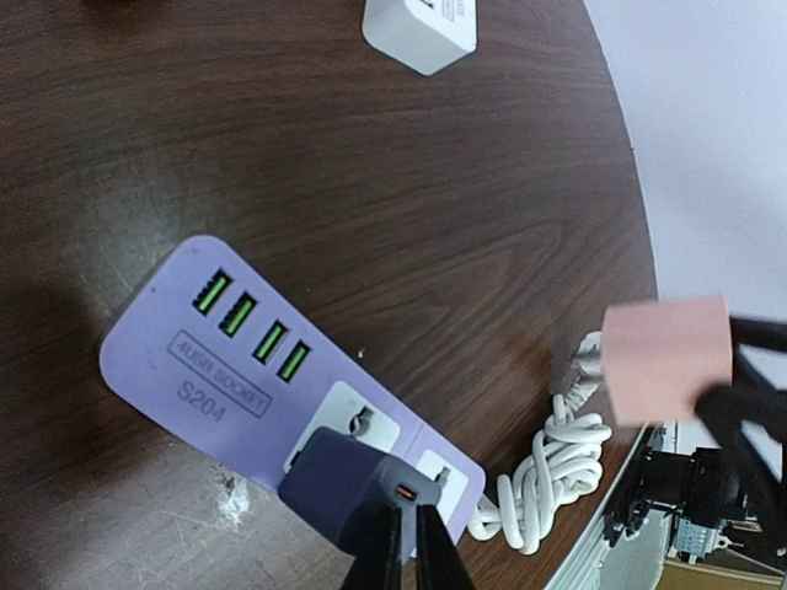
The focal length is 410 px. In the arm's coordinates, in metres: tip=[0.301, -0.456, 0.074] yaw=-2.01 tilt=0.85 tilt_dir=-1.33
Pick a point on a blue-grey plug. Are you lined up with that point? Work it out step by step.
Blue-grey plug: at (351, 486)
Spot straight below the gripper: (287, 456)
Gap right in the image ≈ -0.010 m (as if seen from straight overhead; perspective puts the point's pixel right of the landing spot)
Gap up in the image ≈ 0.009 m (as if seen from straight overhead; perspective puts the point's pixel below the landing spot)
Image right, in the arm's axes = (cos(yaw), sin(yaw)) = (cos(-2.01), sin(-2.01)) = (-0.425, -0.905)
Image up, in the arm's axes = (-sin(yaw), cos(yaw)) = (0.905, -0.425)
Move = gap right × image right + gap up × image up = -0.010 × (-0.425, -0.905) + 0.009 × (0.905, -0.425) = (0.012, 0.005) m
Goal = tip + move = (0.301, -0.456) + (0.012, 0.005) = (0.313, -0.451) m
Length of the move = √(0.012² + 0.005²) = 0.013 m
Lined up (within 0.02 m)? 0.013 < 0.02, so yes
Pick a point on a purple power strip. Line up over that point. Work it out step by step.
Purple power strip: at (234, 357)
Spot straight below the gripper: (287, 456)
Gap right in the image ≈ -0.030 m
Gap up in the image ≈ 0.040 m
Image right, in the arm's axes = (cos(yaw), sin(yaw)) = (cos(-2.01), sin(-2.01)) = (-0.425, -0.905)
Image up, in the arm's axes = (-sin(yaw), cos(yaw)) = (0.905, -0.425)
Move = gap right × image right + gap up × image up = -0.030 × (-0.425, -0.905) + 0.040 × (0.905, -0.425) = (0.049, 0.010) m
Goal = tip + move = (0.301, -0.456) + (0.049, 0.010) = (0.350, -0.446) m
Length of the move = √(0.049² + 0.010²) = 0.050 m
Lined up already (within 0.02 m)? 0.050 ≥ 0.02, so no
